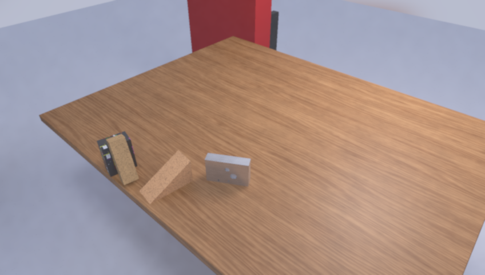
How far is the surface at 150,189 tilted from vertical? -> 61°
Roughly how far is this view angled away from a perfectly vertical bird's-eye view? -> 53°
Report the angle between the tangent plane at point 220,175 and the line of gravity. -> 0°
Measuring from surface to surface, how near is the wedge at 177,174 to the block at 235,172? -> 4 cm
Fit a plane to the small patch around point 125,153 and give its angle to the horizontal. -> 72°
